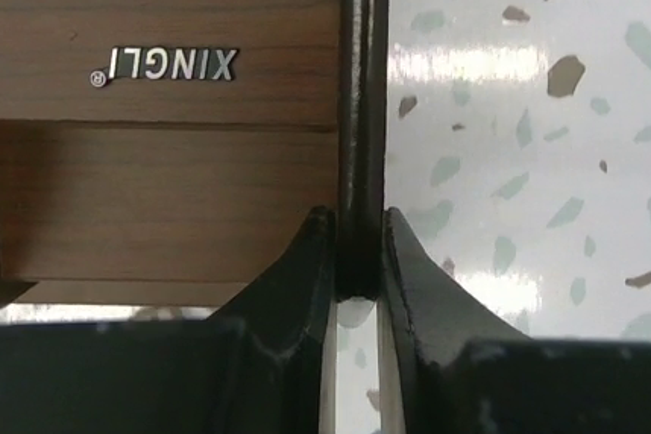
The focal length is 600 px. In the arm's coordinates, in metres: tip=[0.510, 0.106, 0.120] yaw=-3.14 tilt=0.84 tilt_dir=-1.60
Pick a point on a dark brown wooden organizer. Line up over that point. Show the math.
Dark brown wooden organizer: pixel (26, 181)
Spot straight below the gripper: (352, 182)
Error right in the image ≈ -0.087 m
Error up in the image ≈ 0.009 m
Image right, in the arm's axes = (cos(yaw), sin(yaw)) = (cos(-3.14), sin(-3.14)) = (-1.000, -0.002)
Image up, in the arm's axes = (-sin(yaw), cos(yaw)) = (0.002, -1.000)
Move = error right × image right + error up × image up = -0.087 × (-1.000, -0.002) + 0.009 × (0.002, -1.000) = (0.087, -0.009) m
Goal = tip + move = (0.510, 0.106) + (0.087, -0.009) = (0.597, 0.097) m
Distance to move = √(0.087² + (-0.009)²) = 0.087 m
Lined up already (within 0.02 m)? 0.087 ≥ 0.02, so no
